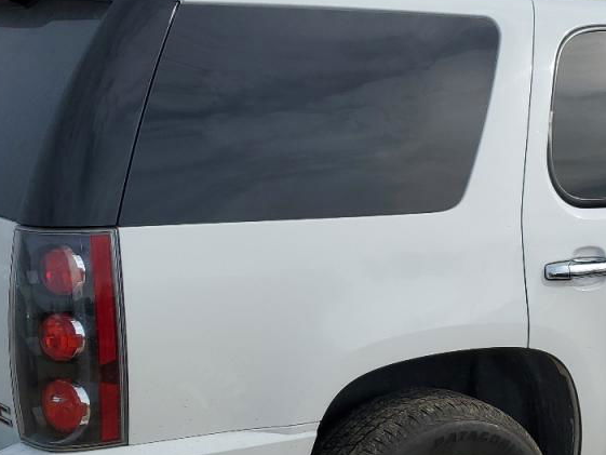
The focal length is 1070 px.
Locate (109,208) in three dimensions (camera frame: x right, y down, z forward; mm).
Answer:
(-424, -41, 2473)

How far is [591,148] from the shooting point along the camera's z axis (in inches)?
123

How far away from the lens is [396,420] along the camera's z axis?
9.02 ft

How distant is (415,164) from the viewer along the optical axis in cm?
283

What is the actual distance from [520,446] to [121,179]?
1.28 m

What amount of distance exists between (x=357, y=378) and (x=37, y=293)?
800 millimetres

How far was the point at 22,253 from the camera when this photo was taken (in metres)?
2.48

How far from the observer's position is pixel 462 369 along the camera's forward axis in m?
3.11

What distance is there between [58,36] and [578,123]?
1454 millimetres

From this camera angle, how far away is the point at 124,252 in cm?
246

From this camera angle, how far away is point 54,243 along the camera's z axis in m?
2.45

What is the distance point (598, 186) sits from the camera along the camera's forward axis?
10.2 ft

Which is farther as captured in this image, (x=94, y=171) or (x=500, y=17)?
(x=500, y=17)

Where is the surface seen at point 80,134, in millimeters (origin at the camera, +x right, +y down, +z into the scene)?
(-493, -206, 2515)

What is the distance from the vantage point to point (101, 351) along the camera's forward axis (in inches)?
96.1

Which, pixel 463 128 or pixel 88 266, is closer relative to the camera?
pixel 88 266

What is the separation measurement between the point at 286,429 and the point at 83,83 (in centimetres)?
94

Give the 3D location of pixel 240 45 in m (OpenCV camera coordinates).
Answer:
(-0.15, -0.44, 2.69)

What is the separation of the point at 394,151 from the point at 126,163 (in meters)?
0.70

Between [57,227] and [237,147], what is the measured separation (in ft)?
1.49

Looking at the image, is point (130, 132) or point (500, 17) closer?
point (130, 132)
